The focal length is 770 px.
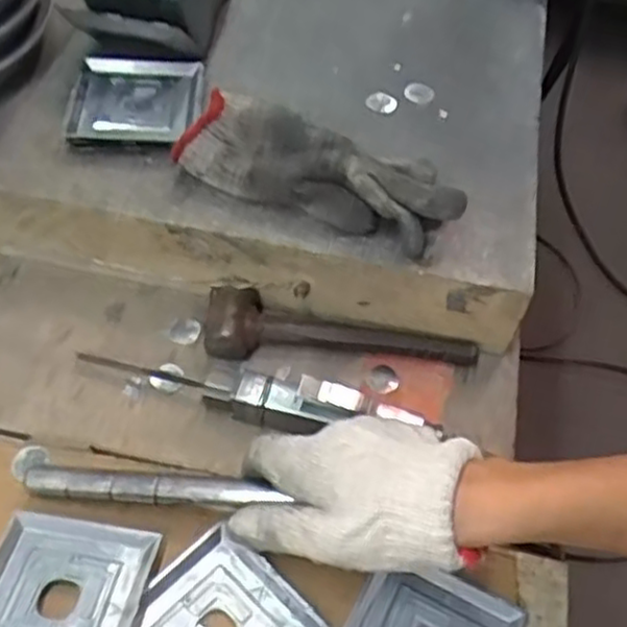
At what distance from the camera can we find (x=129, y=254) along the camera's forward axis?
55.3 centimetres

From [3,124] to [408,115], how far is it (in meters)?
0.309

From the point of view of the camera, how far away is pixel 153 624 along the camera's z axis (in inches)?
16.64

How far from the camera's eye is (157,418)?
50.8 centimetres

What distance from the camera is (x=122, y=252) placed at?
21.83 inches

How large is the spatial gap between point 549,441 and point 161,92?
122.5 cm

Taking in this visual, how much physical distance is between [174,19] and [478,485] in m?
0.401

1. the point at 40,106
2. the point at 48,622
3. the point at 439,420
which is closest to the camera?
the point at 48,622

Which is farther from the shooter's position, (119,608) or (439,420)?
(439,420)

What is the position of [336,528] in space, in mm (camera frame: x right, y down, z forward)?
(12, 112, 396)

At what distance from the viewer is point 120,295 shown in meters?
0.575

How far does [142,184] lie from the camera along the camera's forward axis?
0.538 meters

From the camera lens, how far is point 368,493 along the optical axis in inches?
15.53

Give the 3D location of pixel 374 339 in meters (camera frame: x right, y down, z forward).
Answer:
(0.042, 0.018, 0.537)

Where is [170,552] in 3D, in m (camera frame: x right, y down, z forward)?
(-0.085, 0.142, 0.455)

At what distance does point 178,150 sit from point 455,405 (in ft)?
0.840

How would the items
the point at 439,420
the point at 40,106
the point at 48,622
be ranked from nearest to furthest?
the point at 48,622 < the point at 439,420 < the point at 40,106

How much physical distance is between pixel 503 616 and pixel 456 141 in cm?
35.2

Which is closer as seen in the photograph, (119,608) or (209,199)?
(119,608)

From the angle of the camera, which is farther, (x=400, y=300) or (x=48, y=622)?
(x=400, y=300)

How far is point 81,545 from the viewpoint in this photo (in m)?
0.444

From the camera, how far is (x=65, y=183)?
53.3cm

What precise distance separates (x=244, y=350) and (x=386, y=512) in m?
0.181
